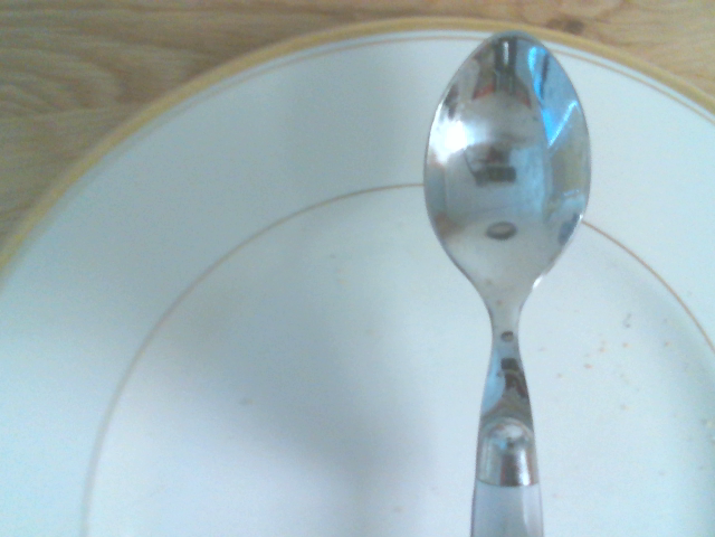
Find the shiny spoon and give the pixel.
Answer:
[509, 189]

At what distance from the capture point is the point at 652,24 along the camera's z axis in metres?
0.190

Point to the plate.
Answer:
[247, 369]
